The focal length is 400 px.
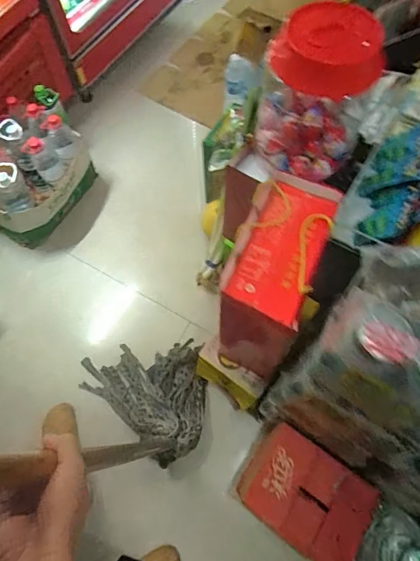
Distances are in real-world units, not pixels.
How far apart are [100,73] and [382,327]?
1.551m

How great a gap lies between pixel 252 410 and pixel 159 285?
0.532 meters

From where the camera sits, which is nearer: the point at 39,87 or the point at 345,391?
the point at 345,391

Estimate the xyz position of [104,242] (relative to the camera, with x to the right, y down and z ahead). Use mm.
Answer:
(-376, -135, 1401)

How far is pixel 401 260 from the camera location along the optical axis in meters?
0.479

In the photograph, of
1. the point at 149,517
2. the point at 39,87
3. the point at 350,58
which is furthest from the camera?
the point at 39,87

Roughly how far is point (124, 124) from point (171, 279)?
27.40 inches

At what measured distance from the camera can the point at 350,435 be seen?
636 mm

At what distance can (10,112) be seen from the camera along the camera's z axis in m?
1.238

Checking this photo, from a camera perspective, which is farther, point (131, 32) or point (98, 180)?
point (131, 32)

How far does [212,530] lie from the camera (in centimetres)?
112.6

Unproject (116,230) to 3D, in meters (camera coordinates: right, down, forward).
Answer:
(-0.338, -0.180, 1.424)

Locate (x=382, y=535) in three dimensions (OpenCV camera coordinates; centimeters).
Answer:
(33.4, 49.2, 81.0)

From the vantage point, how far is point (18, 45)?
1.238m

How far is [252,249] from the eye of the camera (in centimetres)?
70.6

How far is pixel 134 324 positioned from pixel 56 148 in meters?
0.625

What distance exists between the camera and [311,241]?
715 millimetres

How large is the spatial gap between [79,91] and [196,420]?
4.241 ft

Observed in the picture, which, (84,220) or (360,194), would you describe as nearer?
(360,194)

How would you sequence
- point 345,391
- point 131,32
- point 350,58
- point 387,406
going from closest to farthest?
point 387,406, point 345,391, point 350,58, point 131,32

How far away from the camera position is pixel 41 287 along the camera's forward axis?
1360 millimetres

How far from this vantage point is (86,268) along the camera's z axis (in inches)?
53.52

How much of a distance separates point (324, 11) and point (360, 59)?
13.1cm
